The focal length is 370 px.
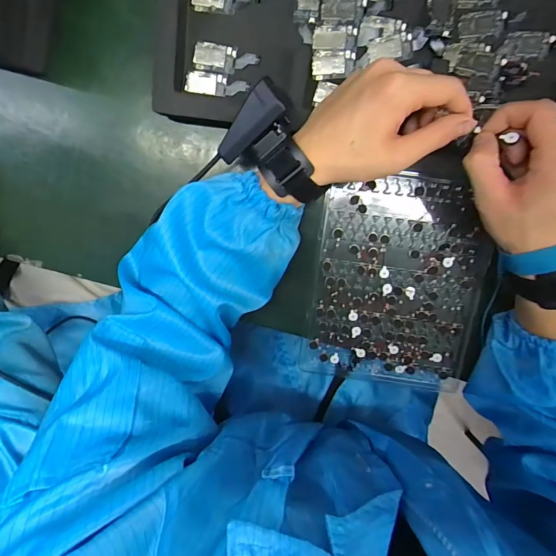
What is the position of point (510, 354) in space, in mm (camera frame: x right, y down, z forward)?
(221, 73, 351)

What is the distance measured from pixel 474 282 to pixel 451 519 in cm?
21.5

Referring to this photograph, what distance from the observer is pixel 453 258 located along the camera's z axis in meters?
0.37

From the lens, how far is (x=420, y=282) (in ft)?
1.25

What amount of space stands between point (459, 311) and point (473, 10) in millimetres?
270

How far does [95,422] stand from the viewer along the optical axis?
0.26 metres

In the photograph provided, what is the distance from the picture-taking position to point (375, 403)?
1.627 ft

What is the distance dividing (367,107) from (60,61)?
30.3cm

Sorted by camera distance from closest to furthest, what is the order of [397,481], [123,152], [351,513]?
[351,513], [397,481], [123,152]

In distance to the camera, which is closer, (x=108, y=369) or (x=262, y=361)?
(x=108, y=369)

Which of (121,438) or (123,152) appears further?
(123,152)

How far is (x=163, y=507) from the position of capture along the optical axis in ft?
0.68

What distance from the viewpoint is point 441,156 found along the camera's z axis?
1.099 feet

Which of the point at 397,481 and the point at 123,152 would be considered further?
the point at 123,152

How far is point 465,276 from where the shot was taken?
1.224 ft

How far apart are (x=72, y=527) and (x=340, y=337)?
28.0 cm

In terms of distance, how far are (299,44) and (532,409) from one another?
0.39m

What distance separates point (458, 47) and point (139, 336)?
0.37 metres

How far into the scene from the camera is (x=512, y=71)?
1.031 feet

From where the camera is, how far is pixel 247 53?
0.33 metres

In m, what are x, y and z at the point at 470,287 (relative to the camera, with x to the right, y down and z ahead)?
(0.195, 0.010, 0.374)

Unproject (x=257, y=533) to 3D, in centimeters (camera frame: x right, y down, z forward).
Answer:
(-1.1, 13.6, 19.8)

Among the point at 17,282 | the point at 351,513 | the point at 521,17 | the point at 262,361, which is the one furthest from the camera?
the point at 17,282
